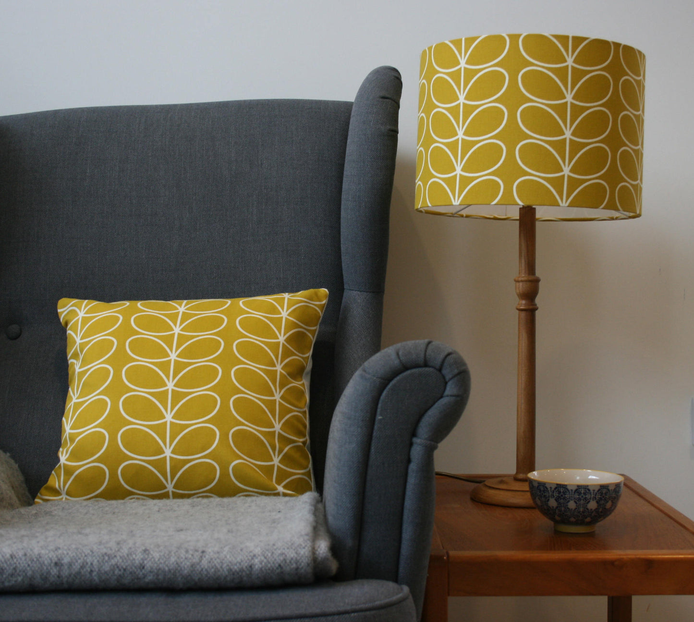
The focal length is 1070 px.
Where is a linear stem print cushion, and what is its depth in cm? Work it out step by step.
Location: (186, 397)
Endpoints: (63, 425), (309, 369)
Span in the image = √((309 − 63)² + (425 − 369)²) = 252 px
Physical span ≈ 36.2 cm
Depth = focal length × physical span ÷ span in the image = 1070 × 36.2 ÷ 252 = 153.7 cm
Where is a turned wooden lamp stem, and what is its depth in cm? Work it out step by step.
Location: (527, 376)
Endpoints: (512, 505), (533, 207)
Span in the image = √((533 − 512)² + (505 − 207)²) = 299 px
Physical span ≈ 45.4 cm
Depth = focal length × physical span ÷ span in the image = 1070 × 45.4 ÷ 299 = 162.5 cm
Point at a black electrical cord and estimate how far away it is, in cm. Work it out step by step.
Location: (459, 477)
Endpoints: (436, 472), (483, 482)
Span in the image = √((483 − 436)² + (482 − 472)²) = 48 px
Physical span ≈ 8.2 cm
Depth = focal length × physical span ÷ span in the image = 1070 × 8.2 ÷ 48 = 182.8 cm
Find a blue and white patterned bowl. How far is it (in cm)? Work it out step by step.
Location: (575, 496)
Endpoints: (530, 493), (618, 499)
Span in the image = √((618 − 530)² + (499 − 493)²) = 88 px
Physical span ≈ 12.0 cm
Depth = focal length × physical span ÷ span in the image = 1070 × 12.0 ÷ 88 = 145.9 cm
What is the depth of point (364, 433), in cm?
130.6
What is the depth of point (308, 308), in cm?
162.7
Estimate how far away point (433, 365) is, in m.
1.299
